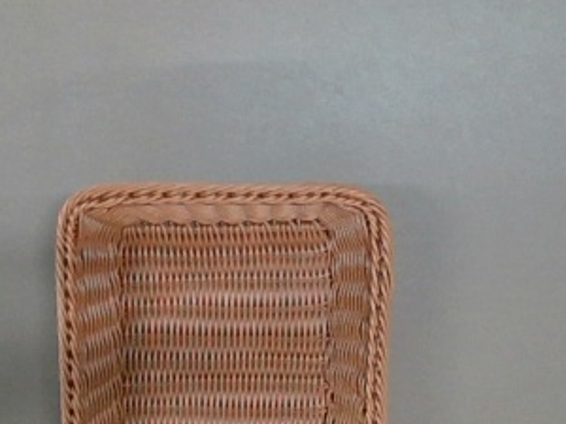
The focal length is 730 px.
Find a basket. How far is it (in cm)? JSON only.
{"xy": [225, 308], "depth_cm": 59.4}
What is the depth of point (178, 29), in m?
0.567
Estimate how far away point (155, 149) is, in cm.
58.1
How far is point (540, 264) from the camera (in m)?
0.592
